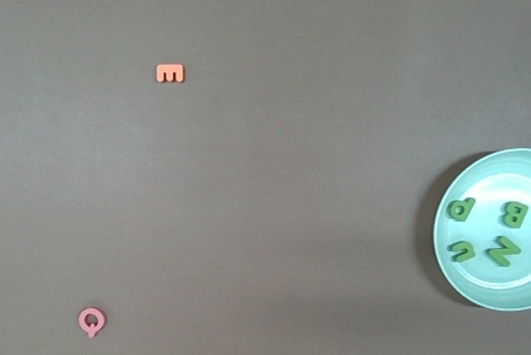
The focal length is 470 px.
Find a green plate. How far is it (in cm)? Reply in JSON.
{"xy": [512, 226], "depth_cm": 57.8}
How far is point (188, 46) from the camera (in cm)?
56.8
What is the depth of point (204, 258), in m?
0.597
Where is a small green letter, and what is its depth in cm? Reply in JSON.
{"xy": [459, 209], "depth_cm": 57.6}
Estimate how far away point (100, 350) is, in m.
0.614
